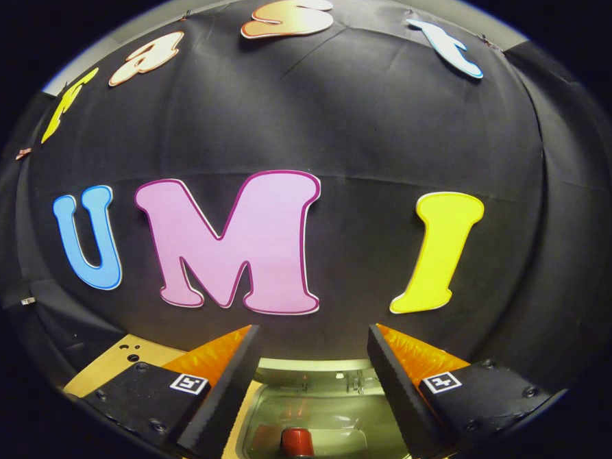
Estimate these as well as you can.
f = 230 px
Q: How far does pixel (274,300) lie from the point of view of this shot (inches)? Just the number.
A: 15.3
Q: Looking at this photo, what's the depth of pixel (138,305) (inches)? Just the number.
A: 16.5
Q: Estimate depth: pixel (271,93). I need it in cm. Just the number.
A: 28.8
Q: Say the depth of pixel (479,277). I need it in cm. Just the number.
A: 37.3
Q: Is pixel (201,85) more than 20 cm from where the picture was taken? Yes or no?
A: Yes.
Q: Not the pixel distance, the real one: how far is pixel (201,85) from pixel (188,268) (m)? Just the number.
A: 0.393
